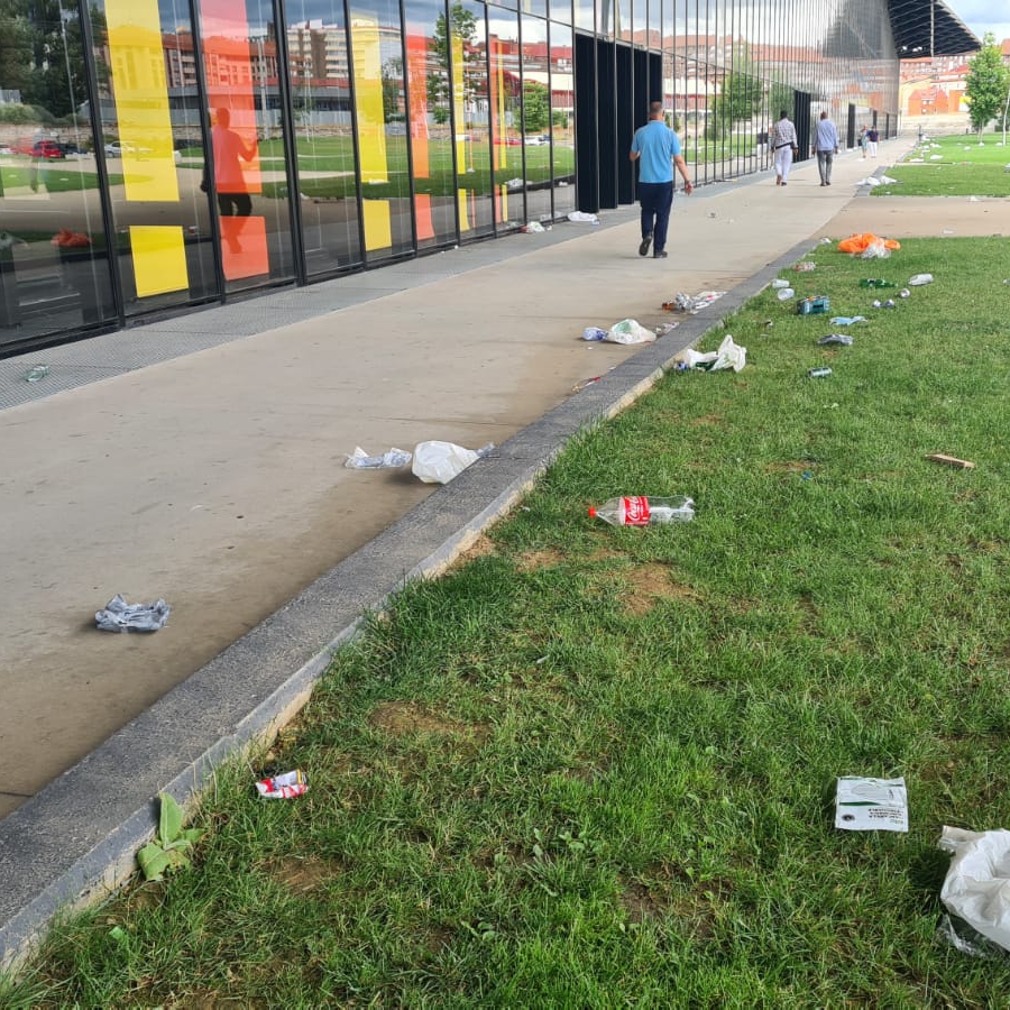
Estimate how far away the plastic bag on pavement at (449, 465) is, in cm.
537.9
